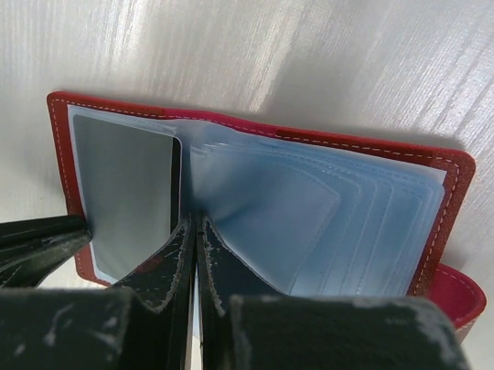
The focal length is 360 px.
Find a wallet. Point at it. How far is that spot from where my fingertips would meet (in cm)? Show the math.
Where the fingertips would meet: at (196, 222), depth ≈ 14.9 cm
Wallet: at (328, 214), depth ≈ 12.5 cm
Forward = object depth - fingertip depth = 12.5 - 14.9 = -2.4 cm
Right of the fingertips ≈ 4.7 cm
Down from the fingertips ≈ -0.6 cm
Total distance = √(forward² + right² + down²) = √((-2.4)² + 4.7² + (-0.6)²) = 5.3 cm
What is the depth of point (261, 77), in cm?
12.1
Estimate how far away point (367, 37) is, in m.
0.10
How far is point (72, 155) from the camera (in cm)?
16.3
